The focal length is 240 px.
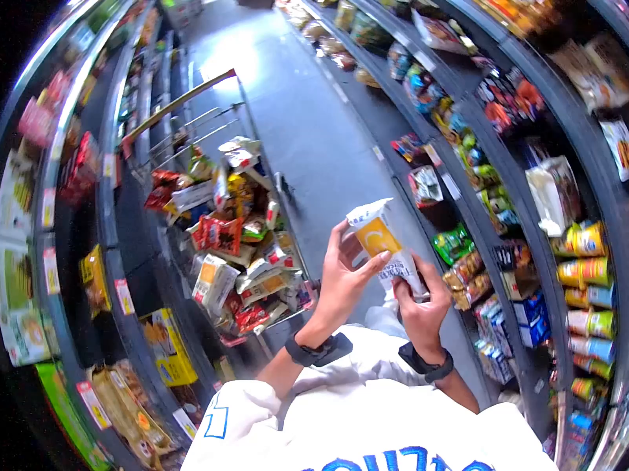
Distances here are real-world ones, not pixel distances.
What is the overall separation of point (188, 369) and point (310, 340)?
647mm

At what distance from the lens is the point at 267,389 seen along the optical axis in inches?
11.83

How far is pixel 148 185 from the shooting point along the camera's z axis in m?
0.68

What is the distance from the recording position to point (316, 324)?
285 millimetres

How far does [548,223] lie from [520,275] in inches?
10.38

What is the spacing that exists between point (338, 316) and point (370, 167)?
119.6cm

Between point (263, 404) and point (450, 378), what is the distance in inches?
11.51

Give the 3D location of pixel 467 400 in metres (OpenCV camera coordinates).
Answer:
(0.257, 0.296, 0.283)

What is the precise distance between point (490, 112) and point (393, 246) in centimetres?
65.6

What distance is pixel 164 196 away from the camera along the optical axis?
0.68 meters

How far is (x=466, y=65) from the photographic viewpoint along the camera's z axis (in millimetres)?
586

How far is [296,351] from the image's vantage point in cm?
29.8

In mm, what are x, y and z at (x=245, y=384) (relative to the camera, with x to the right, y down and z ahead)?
(-108, 215, 293)

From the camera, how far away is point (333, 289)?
28.6 centimetres

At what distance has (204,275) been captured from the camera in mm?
622

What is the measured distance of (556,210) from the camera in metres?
0.41

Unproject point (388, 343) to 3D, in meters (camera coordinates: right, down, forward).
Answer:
(0.141, 0.217, 0.428)
